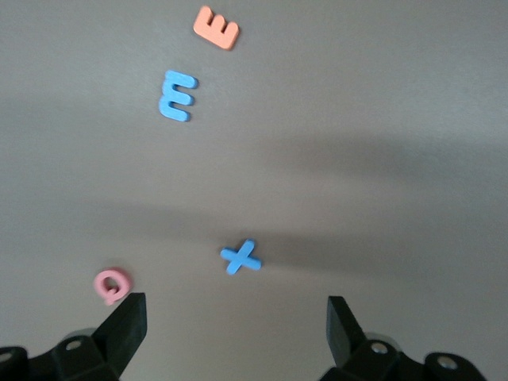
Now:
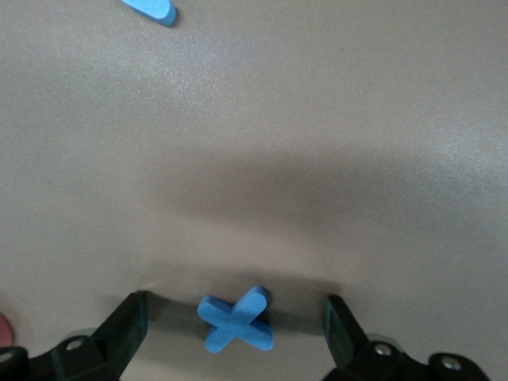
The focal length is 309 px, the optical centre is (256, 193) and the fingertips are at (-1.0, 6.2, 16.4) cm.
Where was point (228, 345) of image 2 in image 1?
[238, 269]
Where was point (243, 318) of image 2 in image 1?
[243, 254]
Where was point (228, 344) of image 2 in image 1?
[238, 269]
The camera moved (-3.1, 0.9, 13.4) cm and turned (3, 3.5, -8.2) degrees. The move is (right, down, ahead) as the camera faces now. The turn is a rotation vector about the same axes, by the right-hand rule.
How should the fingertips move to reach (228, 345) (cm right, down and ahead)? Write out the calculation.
Match in image 1: (238, 269)
Lens distortion: small
Without the rotation = (238, 269) rotated by (-3, -3.5, 8.2) degrees = (207, 282)
Disparity in y = 282 - 345 = -63 px
Pixels from centre = 282 - 193 = 89 px
Depth = (focal length * move down - pixels from centre * move ahead) / disparity = (309 * 0.9 - 89 * 13.4) / (-63) = (278.1 - 1192.6) / (-63) = -914.5 / (-63) = 14.5 cm
Right of the camera = (x - centre x) * depth / focal length = (228 - 256) * 14.5 / 309 = -1.3 cm
Down from the camera = (y - centre y) * depth / focal length = (345 - 193) * 14.5 / 309 = 7.1 cm
From the fingertips = (right, down, depth) - fingertips = (-1.3, 7.1, 14.5) - (-1.0, 6.2, 16.4) = (-0.3, 0.9, -1.9) cm
Between the fingers? yes
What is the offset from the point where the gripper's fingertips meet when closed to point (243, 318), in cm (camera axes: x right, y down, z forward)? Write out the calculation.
Match in image 1: (243, 254)
Lens distortion: small
Without the rotation = (243, 254) rotated by (-3, -3.5, 8.2) degrees = (214, 267)
Disparity in y = 267 - 318 = -51 px
Pixels from centre = 267 - 193 = 74 px
Depth = (focal length * move down - pixels from centre * move ahead) / disparity = (309 * 0.9 - 74 * 13.4) / (-51) = (278.1 - 991.6) / (-51) = -713.5 / (-51) = 14.0 cm
Right of the camera = (x - centre x) * depth / focal length = (243 - 256) * 14.0 / 309 = -0.6 cm
Down from the camera = (y - centre y) * depth / focal length = (318 - 193) * 14.0 / 309 = 5.7 cm
From the fingertips = (right, down, depth) - fingertips = (-0.6, 5.7, 14.0) - (-1.0, 6.2, 16.4) = (0.4, -0.5, -2.4) cm
Between the fingers? yes
